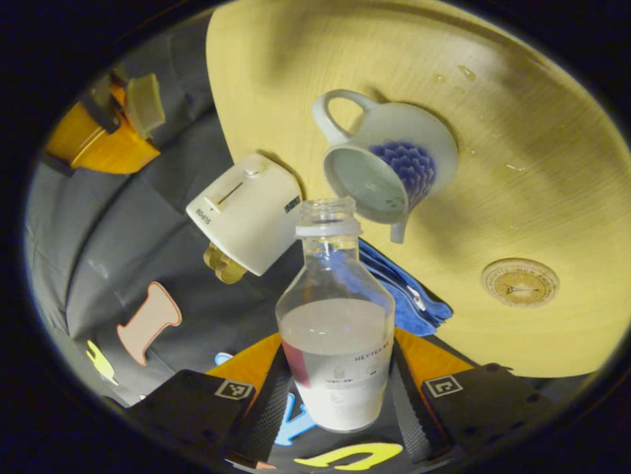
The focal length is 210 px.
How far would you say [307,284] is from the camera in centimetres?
9.8

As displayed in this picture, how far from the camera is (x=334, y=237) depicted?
0.307 feet

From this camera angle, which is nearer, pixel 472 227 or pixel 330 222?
pixel 330 222

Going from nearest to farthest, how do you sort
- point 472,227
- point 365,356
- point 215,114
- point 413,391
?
point 413,391 < point 365,356 < point 472,227 < point 215,114

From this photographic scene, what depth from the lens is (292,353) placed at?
9.2 centimetres

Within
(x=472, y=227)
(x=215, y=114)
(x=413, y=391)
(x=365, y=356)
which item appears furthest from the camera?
(x=215, y=114)

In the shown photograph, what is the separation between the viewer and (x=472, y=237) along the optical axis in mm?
160

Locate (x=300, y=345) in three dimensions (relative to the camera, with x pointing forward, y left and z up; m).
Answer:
(0.087, 0.008, -0.058)

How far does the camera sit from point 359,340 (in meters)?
0.08

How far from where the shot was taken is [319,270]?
0.323 ft

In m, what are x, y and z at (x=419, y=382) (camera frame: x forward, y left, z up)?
(0.061, -0.043, -0.072)

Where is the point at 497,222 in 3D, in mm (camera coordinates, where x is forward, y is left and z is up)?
(126, -150, 16)

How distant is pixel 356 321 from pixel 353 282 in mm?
21

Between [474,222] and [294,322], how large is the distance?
0.17m

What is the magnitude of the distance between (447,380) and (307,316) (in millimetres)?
71

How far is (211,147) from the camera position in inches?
11.14

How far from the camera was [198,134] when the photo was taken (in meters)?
0.27

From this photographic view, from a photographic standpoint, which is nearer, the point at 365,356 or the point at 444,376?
the point at 444,376

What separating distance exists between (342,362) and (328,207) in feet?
0.27

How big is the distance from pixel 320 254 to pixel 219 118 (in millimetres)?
346

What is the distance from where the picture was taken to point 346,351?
8.0 centimetres

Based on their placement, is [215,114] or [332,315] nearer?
[332,315]

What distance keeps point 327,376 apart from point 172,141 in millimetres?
383
